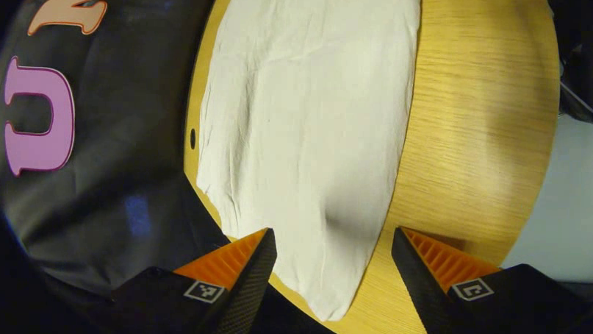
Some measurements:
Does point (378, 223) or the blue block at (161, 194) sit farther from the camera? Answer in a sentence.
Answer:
I don't see the blue block anywhere in the frame.
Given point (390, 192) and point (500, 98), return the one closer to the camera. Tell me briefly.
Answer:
Looks like point (500, 98).
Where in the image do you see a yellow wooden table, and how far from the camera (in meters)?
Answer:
(481, 109), 0.088 m
